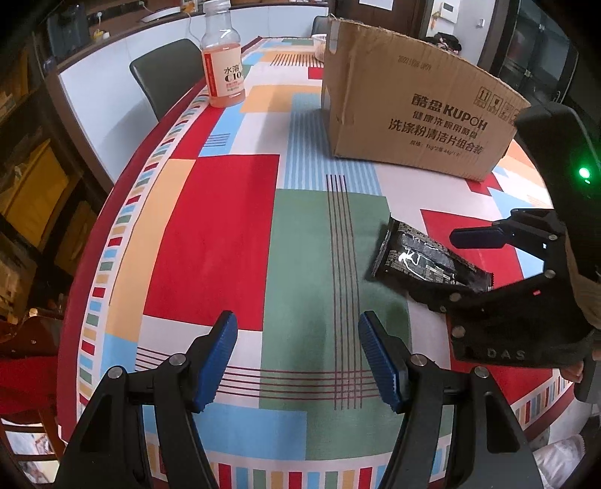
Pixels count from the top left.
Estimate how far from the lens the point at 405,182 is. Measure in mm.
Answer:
About 231 millimeters
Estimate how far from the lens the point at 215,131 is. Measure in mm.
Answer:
About 270 millimeters
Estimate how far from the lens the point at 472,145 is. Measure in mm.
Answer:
About 191 millimeters
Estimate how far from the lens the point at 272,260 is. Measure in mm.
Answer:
About 180 millimeters
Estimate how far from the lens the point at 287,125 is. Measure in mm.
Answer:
About 276 millimeters
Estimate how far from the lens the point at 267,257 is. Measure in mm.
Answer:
About 181 millimeters
